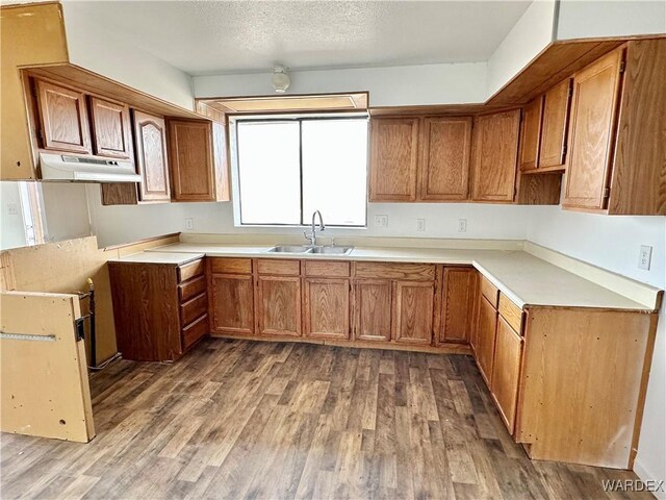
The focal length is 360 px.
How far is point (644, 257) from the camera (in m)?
1.826
